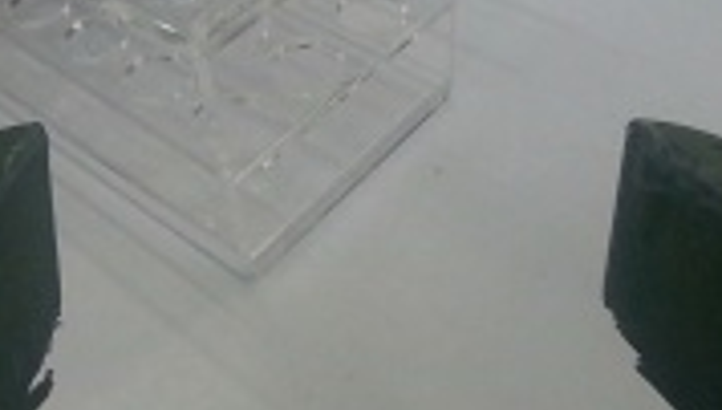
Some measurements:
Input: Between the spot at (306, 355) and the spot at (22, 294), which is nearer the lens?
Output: The spot at (22, 294)
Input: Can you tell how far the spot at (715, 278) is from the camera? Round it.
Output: 9 cm
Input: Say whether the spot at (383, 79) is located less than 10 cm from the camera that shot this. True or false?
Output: False
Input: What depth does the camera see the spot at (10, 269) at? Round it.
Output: 8 cm
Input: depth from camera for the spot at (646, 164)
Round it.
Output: 10 cm
